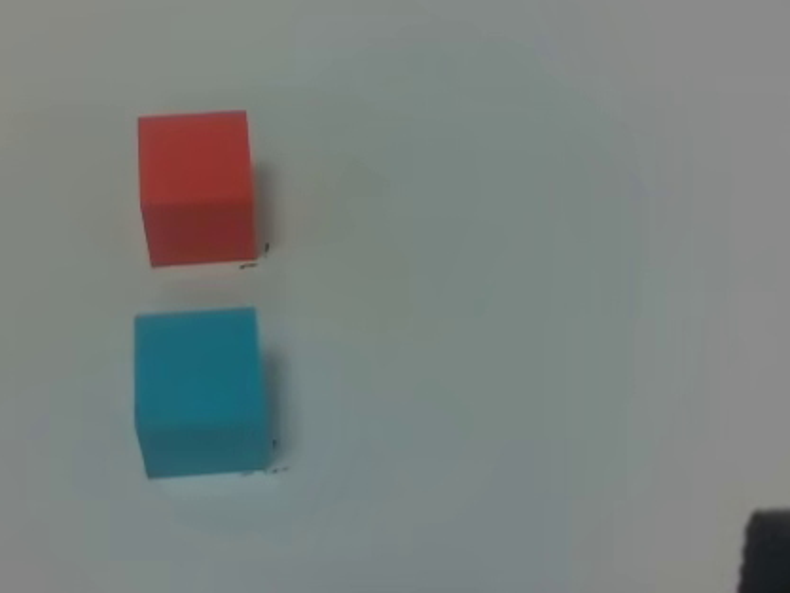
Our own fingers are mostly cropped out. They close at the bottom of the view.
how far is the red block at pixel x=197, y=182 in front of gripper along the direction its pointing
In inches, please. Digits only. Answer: 11.4
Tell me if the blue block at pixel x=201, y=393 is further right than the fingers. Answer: Nope.
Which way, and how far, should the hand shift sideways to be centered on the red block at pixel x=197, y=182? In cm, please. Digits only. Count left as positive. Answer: 3.5
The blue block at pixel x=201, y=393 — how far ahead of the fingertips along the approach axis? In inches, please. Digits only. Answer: 8.7
